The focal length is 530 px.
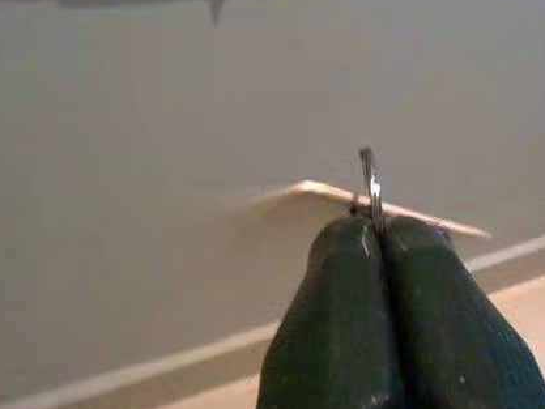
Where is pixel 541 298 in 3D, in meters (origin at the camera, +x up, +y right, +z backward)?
(-0.163, 0.462, -0.877)

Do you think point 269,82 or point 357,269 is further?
point 269,82

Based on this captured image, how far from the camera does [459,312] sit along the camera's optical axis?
6.4 centimetres

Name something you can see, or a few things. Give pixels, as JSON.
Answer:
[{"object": "thin metal key ring", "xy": [370, 180]}]

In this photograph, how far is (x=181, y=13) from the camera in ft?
1.483

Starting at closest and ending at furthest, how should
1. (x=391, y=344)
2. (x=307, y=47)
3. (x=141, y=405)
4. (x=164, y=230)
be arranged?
(x=391, y=344) < (x=307, y=47) < (x=164, y=230) < (x=141, y=405)

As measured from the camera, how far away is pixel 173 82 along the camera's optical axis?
496mm

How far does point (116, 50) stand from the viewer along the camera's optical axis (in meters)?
0.463

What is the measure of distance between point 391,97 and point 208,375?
1.715ft

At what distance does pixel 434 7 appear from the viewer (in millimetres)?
504

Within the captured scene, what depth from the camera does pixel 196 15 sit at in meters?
0.456

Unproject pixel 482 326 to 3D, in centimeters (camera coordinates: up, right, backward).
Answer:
(-1.5, 2.5, -6.2)

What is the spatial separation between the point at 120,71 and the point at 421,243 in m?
0.446

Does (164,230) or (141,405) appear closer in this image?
(164,230)

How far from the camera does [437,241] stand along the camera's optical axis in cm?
7.8

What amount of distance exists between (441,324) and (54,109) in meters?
0.487

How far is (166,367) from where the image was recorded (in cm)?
82.4
